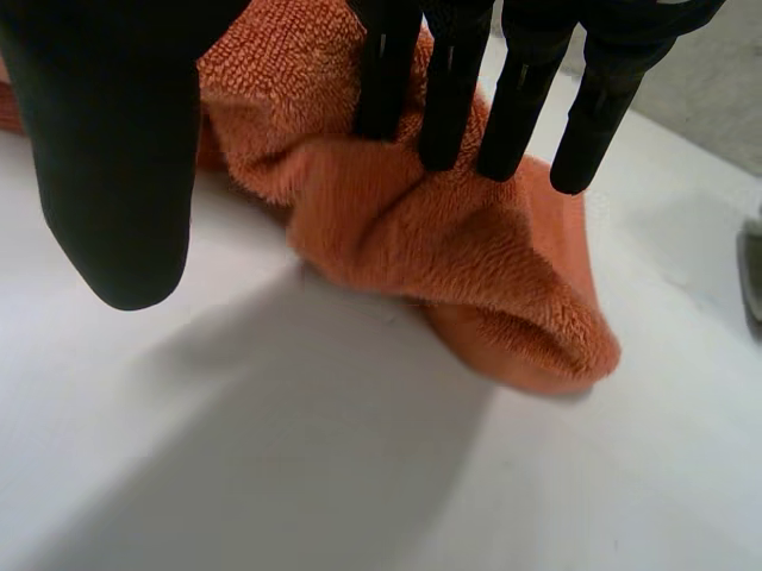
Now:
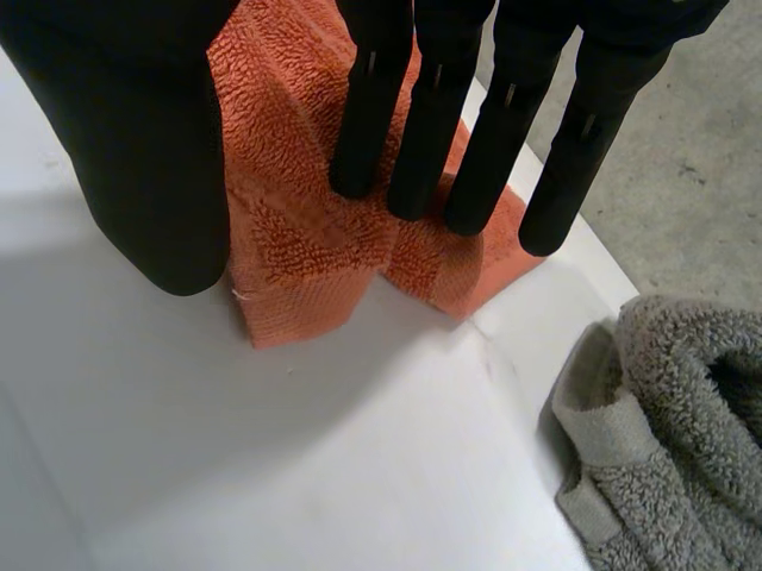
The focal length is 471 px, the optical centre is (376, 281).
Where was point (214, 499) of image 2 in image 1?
[632, 435]
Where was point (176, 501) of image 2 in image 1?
[619, 441]
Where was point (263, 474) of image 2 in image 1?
[641, 416]
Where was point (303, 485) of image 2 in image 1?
[660, 416]
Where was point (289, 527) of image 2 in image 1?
[668, 438]
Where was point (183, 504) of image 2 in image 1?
[623, 442]
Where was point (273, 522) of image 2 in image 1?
[660, 438]
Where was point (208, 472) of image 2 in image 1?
[621, 424]
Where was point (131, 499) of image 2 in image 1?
[604, 446]
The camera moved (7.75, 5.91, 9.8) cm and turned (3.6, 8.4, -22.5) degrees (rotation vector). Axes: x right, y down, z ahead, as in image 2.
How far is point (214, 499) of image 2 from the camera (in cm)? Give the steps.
Same point in image 1: (632, 435)
Lens distortion: small
Without the rotation = (632, 435) rotated by (-3.6, -8.4, 22.5) degrees = (476, 530)
Parallax in x = 476 - 214 = 262 px
Pixels from centre = 476 - 376 = 100 px
Depth = (focal length * move right - pixels from centre * move ahead) / parallax = (471 * 7.75 - 100 * 9.8) / 262 = (3650.25 - 980) / 262 = 2670.25 / 262 = 10.2 cm
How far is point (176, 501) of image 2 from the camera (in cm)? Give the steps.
Same point in image 1: (619, 441)
Lens distortion: small
Without the rotation = (619, 441) rotated by (-3.6, -8.4, 22.5) degrees = (463, 532)
Parallax in x = 463 - 176 = 287 px
Pixels from centre = 463 - 376 = 87 px
Depth = (focal length * move right - pixels from centre * move ahead) / parallax = (471 * 7.75 - 87 * 9.8) / 287 = (3650.25 - 852.6) / 287 = 2797.65 / 287 = 9.7 cm
